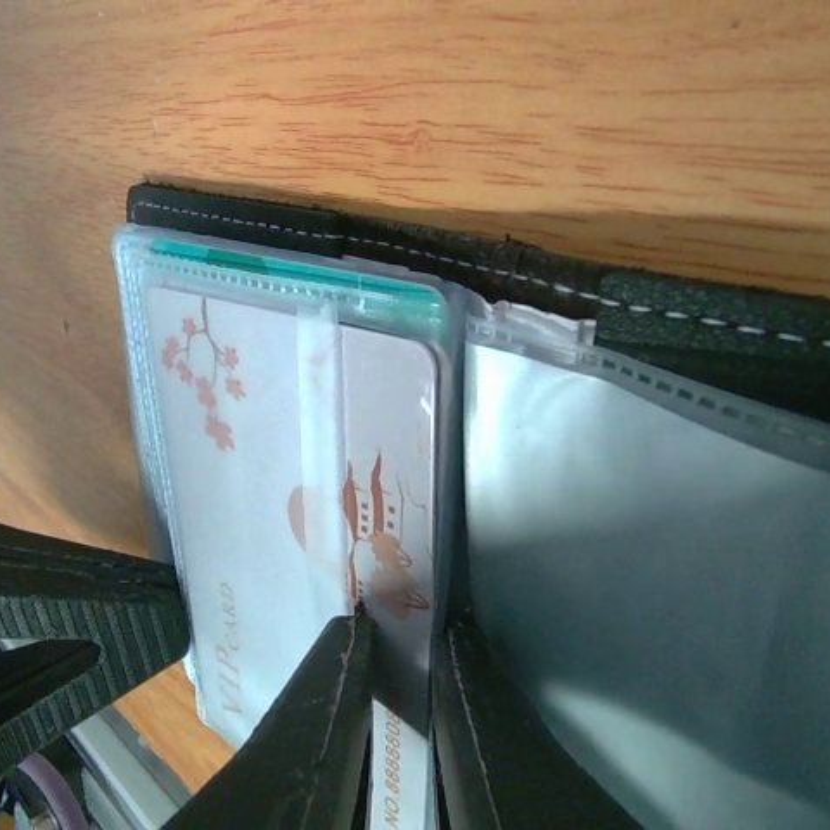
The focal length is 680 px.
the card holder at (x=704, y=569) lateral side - right
